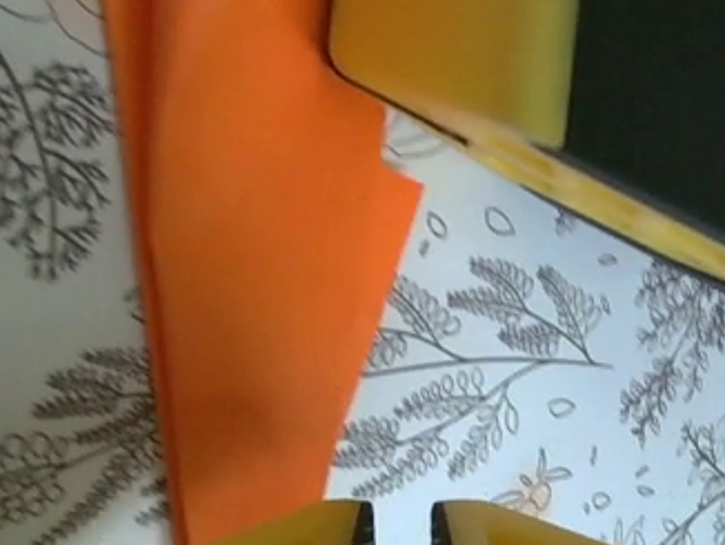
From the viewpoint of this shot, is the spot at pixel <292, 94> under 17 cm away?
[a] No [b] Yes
[b]
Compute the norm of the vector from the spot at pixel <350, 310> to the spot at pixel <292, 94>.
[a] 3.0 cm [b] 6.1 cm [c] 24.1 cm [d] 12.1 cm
[a]
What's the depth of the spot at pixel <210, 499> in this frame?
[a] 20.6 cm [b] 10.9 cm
[b]
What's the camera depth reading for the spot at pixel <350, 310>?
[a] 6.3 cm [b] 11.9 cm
[b]
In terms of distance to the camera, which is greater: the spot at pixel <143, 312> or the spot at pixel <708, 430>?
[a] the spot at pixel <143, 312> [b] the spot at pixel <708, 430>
[b]
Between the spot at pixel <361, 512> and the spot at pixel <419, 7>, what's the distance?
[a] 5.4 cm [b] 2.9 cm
[a]
